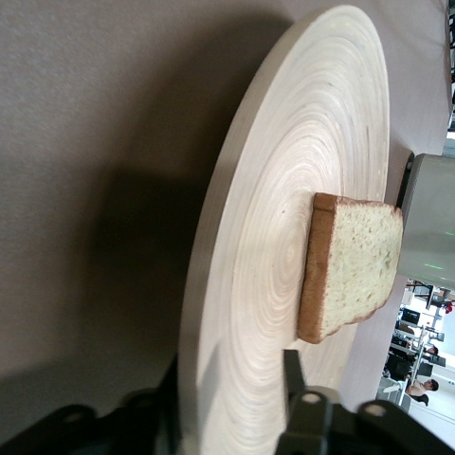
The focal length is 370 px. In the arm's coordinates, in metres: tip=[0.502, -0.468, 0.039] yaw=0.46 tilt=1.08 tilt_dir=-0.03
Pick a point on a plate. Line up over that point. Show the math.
Plate: at (269, 190)
Spot straight below the gripper: (226, 364)
Offset right in the image: about 0.063 m
Offset up in the image: about 0.059 m
Image right, in the arm's axes = (cos(yaw), sin(yaw)) = (cos(0.46), sin(0.46)) = (0.896, 0.444)
Image up, in the arm's axes = (-sin(yaw), cos(yaw)) = (-0.444, 0.896)
Move = offset right * image right + offset up * image up = 0.063 * (0.896, 0.444) + 0.059 * (-0.444, 0.896) = (0.030, 0.081) m
New position = tip + move = (0.502, -0.468) + (0.030, 0.081) = (0.532, -0.387) m
Length of the move = sqrt(0.030^2 + 0.081^2) = 0.086 m
Already lined up (within 0.02 m)? 0.086 >= 0.02, so no
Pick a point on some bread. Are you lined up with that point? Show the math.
Bread: at (354, 261)
Spot straight below the gripper: (226, 364)
Offset right in the image: about 0.171 m
Offset up in the image: about -0.042 m (as if seen from straight overhead; perspective puts the point's pixel above the landing spot)
Image right, in the arm's axes = (cos(yaw), sin(yaw)) = (cos(0.46), sin(0.46)) = (0.896, 0.444)
Image up, in the arm's axes = (-sin(yaw), cos(yaw)) = (-0.444, 0.896)
Move = offset right * image right + offset up * image up = 0.171 * (0.896, 0.444) + (-0.042) * (-0.444, 0.896) = (0.172, 0.038) m
New position = tip + move = (0.502, -0.468) + (0.172, 0.038) = (0.674, -0.430) m
Length of the move = sqrt(0.172^2 + 0.038^2) = 0.176 m
Lined up (within 0.02 m)? 0.176 >= 0.02, so no
